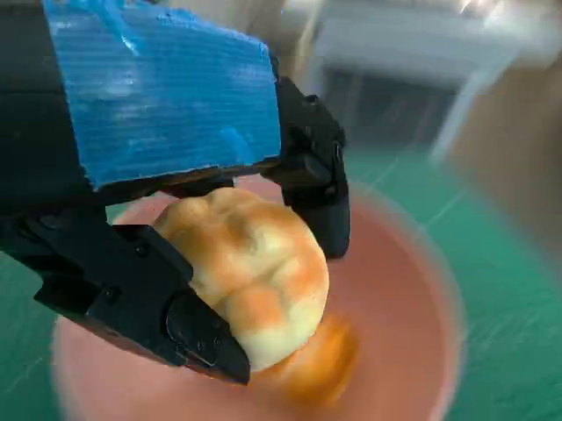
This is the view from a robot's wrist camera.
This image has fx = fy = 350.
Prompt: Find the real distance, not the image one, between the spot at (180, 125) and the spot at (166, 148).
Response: Approx. 0.5 cm

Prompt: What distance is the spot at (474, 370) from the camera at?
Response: Approx. 26.3 cm

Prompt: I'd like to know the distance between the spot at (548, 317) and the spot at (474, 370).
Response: Approx. 10.8 cm

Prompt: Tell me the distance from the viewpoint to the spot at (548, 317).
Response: Approx. 31.0 cm

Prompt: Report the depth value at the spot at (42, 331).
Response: Approx. 25.8 cm

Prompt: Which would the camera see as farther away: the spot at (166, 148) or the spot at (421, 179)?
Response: The spot at (421, 179)

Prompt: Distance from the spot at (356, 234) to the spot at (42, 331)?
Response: Approx. 24.9 cm

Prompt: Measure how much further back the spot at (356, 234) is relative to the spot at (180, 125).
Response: Approx. 19.6 cm

